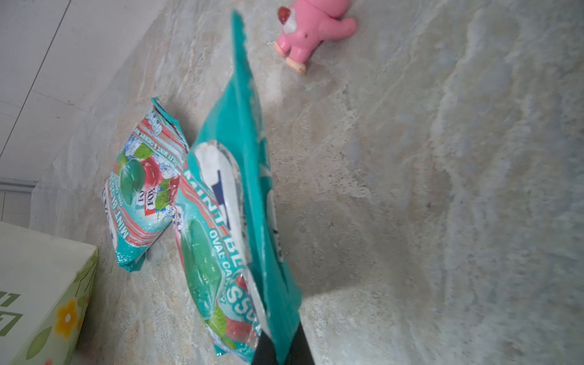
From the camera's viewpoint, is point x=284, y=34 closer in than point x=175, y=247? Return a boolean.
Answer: true
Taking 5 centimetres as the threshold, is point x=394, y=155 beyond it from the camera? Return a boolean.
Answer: true
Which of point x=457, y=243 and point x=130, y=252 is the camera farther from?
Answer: point x=130, y=252
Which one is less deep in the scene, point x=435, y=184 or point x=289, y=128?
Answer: point x=435, y=184
